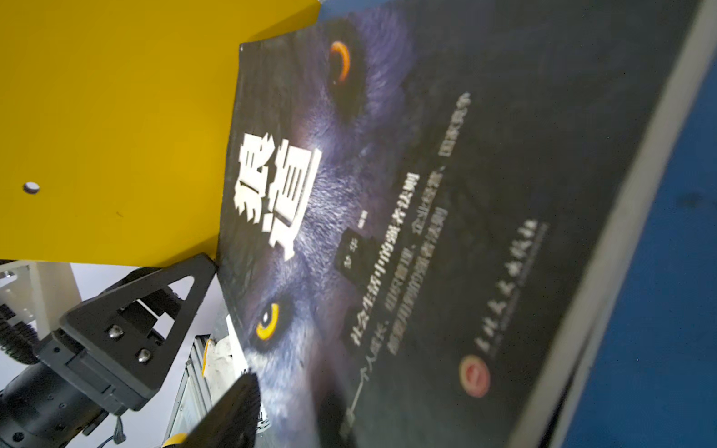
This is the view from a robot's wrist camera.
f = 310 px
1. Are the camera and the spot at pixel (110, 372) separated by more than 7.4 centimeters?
yes
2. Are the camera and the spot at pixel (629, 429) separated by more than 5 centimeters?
yes
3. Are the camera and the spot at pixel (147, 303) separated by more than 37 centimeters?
no
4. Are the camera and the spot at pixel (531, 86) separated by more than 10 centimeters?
no
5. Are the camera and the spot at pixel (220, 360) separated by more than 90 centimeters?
no
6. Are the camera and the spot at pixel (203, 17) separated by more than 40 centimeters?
no
